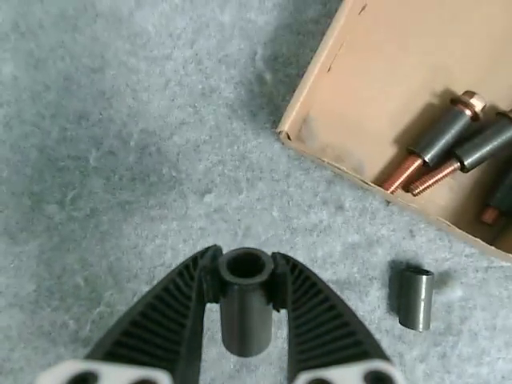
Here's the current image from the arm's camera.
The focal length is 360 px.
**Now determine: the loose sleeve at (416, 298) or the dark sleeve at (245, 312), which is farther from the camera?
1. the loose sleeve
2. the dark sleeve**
1. the loose sleeve

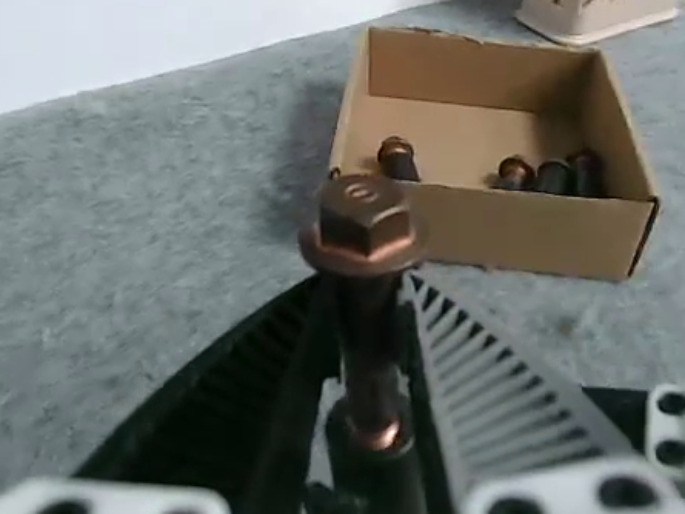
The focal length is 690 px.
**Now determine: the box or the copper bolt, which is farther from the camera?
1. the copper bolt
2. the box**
2. the box

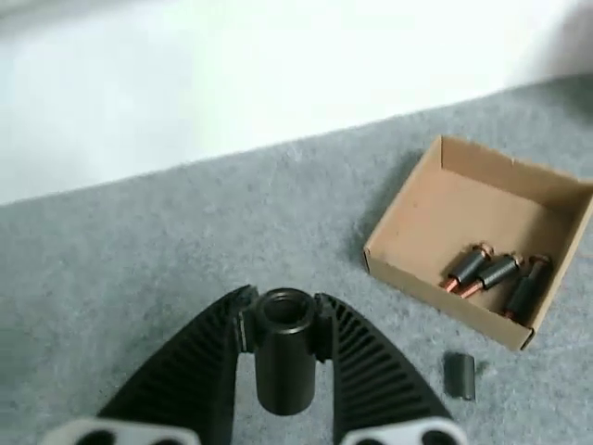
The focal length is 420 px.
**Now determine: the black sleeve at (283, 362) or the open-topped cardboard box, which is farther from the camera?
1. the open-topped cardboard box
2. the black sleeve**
1. the open-topped cardboard box

